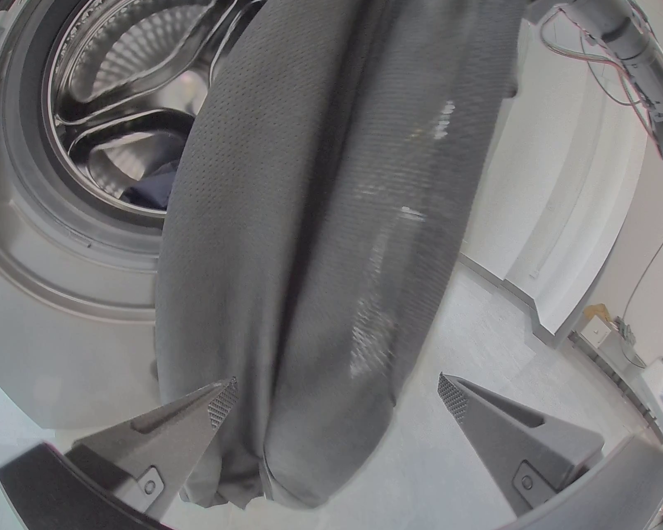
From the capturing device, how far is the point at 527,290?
173.6 centimetres

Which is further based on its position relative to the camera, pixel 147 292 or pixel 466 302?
pixel 466 302

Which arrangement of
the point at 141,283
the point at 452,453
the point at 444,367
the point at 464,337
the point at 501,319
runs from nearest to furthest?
the point at 141,283
the point at 452,453
the point at 444,367
the point at 464,337
the point at 501,319

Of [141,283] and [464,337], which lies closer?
[141,283]

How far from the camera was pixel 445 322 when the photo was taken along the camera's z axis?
0.863 meters

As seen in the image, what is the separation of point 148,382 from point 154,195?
239 millimetres

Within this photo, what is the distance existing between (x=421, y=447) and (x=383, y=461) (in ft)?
0.333

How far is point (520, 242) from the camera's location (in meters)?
1.616

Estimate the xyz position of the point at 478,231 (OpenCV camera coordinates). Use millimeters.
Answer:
(1470, -349, 1884)

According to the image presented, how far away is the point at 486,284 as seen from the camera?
1783 millimetres

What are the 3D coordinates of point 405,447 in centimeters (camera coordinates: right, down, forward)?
(15.3, 37.6, 34.1)

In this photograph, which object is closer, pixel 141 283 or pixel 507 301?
pixel 141 283

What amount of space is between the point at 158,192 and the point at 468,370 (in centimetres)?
92.6

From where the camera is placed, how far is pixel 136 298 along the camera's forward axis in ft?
0.501

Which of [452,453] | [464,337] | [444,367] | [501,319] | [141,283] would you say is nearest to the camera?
[141,283]

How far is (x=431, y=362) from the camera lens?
609mm

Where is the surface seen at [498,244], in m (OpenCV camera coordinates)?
(1.624, -0.217, 1.764)

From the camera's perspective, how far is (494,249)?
1796 millimetres

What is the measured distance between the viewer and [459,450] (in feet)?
1.137

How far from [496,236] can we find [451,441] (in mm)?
2054

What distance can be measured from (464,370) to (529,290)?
76.37 inches

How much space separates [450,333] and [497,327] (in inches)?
20.15

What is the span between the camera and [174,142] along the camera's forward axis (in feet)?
1.002
